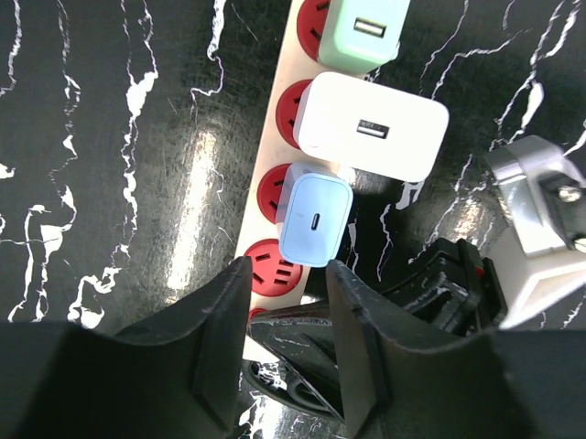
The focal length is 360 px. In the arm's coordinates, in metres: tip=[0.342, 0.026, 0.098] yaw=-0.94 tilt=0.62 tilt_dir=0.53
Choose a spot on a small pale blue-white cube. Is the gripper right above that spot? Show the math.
Small pale blue-white cube: at (316, 215)
Going straight down, the gripper lands at: (287, 256)
Gap right in the image ≈ 0.013 m
Gap up in the image ≈ 0.019 m
Image right, in the arm's axes = (cos(yaw), sin(yaw)) = (cos(-0.94), sin(-0.94)) = (0.590, -0.808)
Image up, in the arm's axes = (-sin(yaw), cos(yaw)) = (0.808, 0.590)
Move = gap right × image right + gap up × image up = 0.013 × (0.590, -0.808) + 0.019 × (0.808, 0.590) = (0.023, 0.001) m
New position = tip + move = (0.342, 0.026) + (0.023, 0.001) = (0.365, 0.027) m
Distance to move = √(0.023² + 0.001²) = 0.023 m
Lined up (within 0.02 m)? 0.023 ≥ 0.02, so no
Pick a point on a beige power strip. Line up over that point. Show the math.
Beige power strip: at (275, 137)
Going straight down, the gripper lands at: (287, 256)
Gap right in the image ≈ -0.005 m
Gap up in the image ≈ 0.052 m
Image right, in the arm's axes = (cos(yaw), sin(yaw)) = (cos(-0.94), sin(-0.94)) = (0.590, -0.808)
Image up, in the arm's axes = (-sin(yaw), cos(yaw)) = (0.808, 0.590)
Move = gap right × image right + gap up × image up = -0.005 × (0.590, -0.808) + 0.052 × (0.808, 0.590) = (0.039, 0.035) m
New position = tip + move = (0.342, 0.026) + (0.039, 0.035) = (0.381, 0.061) m
Distance to move = √(0.039² + 0.035²) = 0.052 m
Lined up before moving (within 0.02 m)? 0.052 ≥ 0.02, so no
